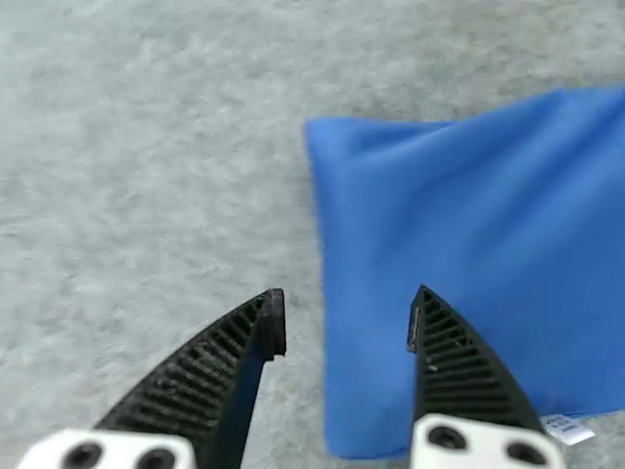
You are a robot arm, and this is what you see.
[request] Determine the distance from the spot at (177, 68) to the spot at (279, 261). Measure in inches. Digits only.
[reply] 3.8
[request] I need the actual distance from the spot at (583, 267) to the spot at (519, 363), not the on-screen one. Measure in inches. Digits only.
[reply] 2.0
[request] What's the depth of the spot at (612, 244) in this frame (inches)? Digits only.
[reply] 7.6
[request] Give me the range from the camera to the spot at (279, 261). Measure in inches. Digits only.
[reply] 7.7
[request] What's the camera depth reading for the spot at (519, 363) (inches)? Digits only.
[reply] 7.5
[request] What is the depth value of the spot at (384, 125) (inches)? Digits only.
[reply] 7.4
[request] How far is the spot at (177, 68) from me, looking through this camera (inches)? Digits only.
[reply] 7.7
